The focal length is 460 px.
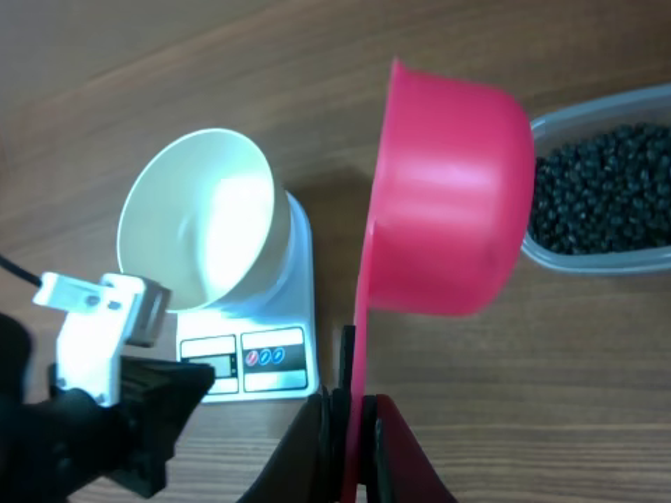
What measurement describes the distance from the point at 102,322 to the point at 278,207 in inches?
6.17

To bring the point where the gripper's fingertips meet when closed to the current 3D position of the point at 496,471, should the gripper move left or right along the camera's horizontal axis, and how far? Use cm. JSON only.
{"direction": "right", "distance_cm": 12.1}

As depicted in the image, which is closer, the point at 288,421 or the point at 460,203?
the point at 460,203

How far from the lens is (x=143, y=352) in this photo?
1.675ft

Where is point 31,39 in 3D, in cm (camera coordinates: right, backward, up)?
(-41.3, -62.3, 28.8)

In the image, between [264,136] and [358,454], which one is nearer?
[358,454]

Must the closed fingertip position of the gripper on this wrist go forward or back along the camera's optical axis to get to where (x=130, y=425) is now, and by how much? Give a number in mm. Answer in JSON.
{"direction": "forward", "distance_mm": 177}

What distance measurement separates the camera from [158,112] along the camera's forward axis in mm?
610

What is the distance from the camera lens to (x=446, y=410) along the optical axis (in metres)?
0.367

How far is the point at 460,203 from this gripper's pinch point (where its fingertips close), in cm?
5.7

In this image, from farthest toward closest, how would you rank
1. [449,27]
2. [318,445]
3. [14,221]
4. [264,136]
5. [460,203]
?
1. [14,221]
2. [264,136]
3. [449,27]
4. [460,203]
5. [318,445]

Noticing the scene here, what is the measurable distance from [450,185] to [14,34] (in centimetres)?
73.0

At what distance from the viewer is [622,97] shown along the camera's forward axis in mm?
305

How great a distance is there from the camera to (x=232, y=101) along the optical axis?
0.559 meters

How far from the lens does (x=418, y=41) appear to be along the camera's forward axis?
0.472 meters

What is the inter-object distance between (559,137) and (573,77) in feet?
0.347

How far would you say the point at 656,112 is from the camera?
308 mm

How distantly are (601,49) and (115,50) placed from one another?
614mm

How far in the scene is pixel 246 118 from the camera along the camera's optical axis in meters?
0.541

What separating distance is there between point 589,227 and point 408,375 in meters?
0.185

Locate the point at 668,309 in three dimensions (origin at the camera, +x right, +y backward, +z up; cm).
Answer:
(24.5, -32.2, -4.3)

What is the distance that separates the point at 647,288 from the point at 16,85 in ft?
2.849

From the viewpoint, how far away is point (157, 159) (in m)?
0.431

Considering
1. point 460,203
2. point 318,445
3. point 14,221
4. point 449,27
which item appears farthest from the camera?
point 14,221

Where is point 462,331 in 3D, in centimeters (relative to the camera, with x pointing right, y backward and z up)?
(10.7, -37.8, -6.8)

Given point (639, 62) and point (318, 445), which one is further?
point (639, 62)

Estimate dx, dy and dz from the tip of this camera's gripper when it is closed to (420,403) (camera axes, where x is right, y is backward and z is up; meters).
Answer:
(0.068, -0.282, -0.092)
